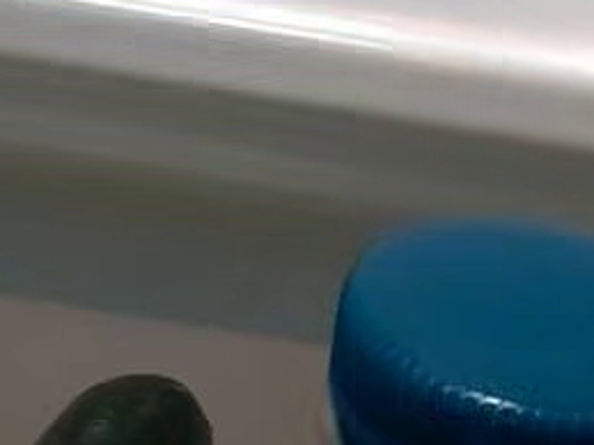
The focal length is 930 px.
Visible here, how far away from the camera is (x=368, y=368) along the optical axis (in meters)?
0.07

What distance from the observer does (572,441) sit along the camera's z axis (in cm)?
6.1

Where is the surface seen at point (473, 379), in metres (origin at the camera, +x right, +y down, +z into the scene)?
(0.012, 0.011, 0.063)

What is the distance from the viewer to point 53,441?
72mm

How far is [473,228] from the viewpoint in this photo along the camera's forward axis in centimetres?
8.4

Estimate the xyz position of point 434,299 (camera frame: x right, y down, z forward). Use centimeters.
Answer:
(1.1, 0.6, 7.2)

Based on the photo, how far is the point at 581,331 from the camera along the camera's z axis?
6.9cm

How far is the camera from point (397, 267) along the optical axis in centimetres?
7.6

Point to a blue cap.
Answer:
[530, 372]

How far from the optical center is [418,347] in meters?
0.07

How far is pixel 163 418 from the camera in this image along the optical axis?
7.6 centimetres
